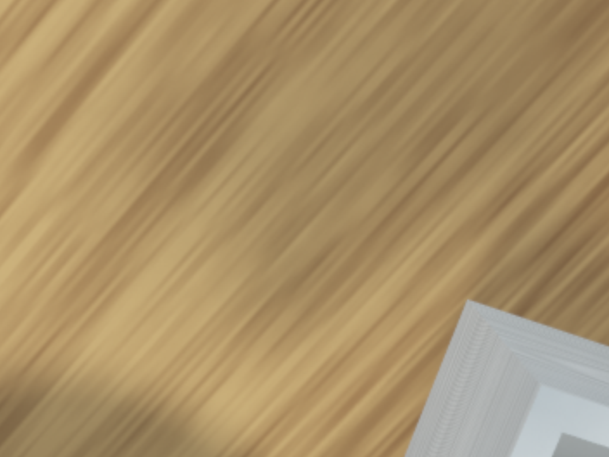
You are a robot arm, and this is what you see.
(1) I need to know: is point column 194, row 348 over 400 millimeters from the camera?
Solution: nope
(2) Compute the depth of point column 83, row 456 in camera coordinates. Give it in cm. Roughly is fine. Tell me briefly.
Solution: Point column 83, row 456 has a depth from the camera of 21 centimeters.
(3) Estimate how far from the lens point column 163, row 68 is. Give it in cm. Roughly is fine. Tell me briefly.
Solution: The range from the camera to point column 163, row 68 is 20 centimeters.
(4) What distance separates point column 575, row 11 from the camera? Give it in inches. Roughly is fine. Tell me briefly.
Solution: Along the camera's viewing axis, point column 575, row 11 is 8 inches out.
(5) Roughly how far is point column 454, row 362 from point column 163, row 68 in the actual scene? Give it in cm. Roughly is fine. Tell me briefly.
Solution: From point column 454, row 362 to point column 163, row 68 it is 10 centimeters.
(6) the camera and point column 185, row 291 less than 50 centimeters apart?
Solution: yep
